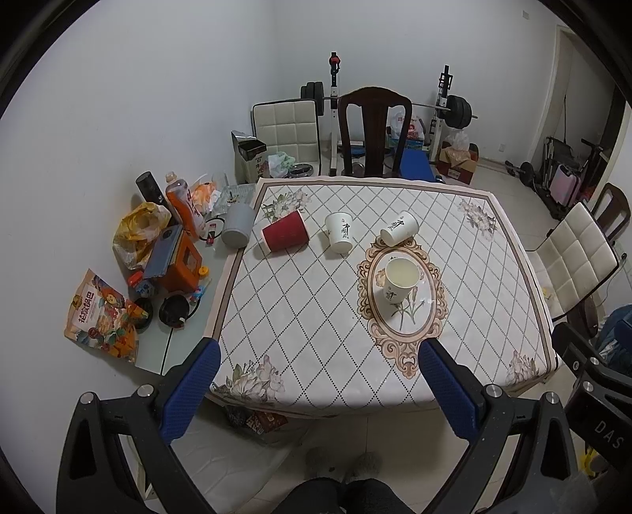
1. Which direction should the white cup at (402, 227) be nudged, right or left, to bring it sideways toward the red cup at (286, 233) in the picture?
left
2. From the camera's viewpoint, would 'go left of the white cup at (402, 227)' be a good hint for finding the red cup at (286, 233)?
yes
